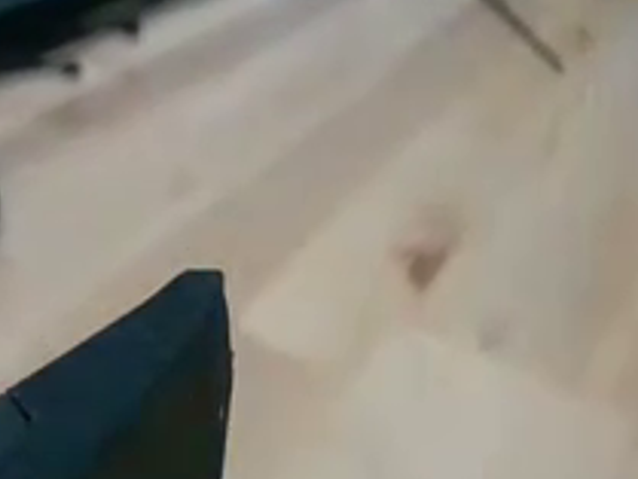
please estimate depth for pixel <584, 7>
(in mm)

That's 563 millimetres.

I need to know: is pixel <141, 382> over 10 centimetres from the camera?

no

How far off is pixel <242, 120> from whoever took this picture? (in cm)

39.1 centimetres, roughly.

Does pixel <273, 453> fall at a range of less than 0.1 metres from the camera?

no

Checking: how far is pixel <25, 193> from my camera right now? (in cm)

Estimated at 33.2 centimetres.

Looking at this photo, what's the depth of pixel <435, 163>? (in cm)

Roughly 38.6 centimetres from the viewpoint.

